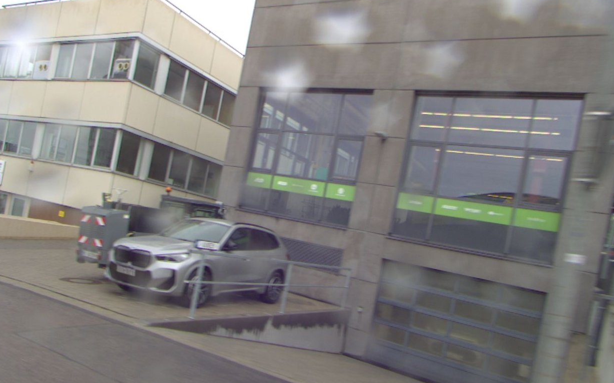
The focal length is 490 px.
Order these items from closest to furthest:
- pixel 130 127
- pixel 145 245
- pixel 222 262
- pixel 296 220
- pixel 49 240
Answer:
pixel 145 245, pixel 222 262, pixel 296 220, pixel 49 240, pixel 130 127

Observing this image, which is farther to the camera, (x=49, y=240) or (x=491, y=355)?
(x=49, y=240)

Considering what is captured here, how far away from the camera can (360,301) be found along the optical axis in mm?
12313

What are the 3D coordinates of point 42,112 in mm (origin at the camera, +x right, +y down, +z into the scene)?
(-10963, -3129, 20160)

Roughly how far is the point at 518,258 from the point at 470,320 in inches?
66.6

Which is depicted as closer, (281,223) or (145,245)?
(145,245)

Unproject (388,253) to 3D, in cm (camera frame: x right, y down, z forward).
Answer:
(200, 148, 1219)

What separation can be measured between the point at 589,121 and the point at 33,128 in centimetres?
2637

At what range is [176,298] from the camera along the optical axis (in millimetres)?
8233

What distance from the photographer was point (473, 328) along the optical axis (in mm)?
11142

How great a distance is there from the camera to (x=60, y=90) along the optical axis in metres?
19.8

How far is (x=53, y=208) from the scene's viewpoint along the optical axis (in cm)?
1910

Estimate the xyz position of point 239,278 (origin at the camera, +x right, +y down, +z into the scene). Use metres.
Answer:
(-1.34, 1.65, 9.59)

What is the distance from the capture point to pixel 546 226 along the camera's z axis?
1092 centimetres

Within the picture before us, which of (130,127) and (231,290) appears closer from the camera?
(231,290)

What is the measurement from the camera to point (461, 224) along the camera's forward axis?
11749mm

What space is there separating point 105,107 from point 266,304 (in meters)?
11.5

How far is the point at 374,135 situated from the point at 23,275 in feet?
28.4

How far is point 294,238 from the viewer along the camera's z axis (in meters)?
13.5

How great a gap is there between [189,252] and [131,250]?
98 centimetres

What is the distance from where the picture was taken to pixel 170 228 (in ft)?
33.3

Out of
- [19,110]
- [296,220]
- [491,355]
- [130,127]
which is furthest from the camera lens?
[19,110]

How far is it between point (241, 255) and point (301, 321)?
188cm
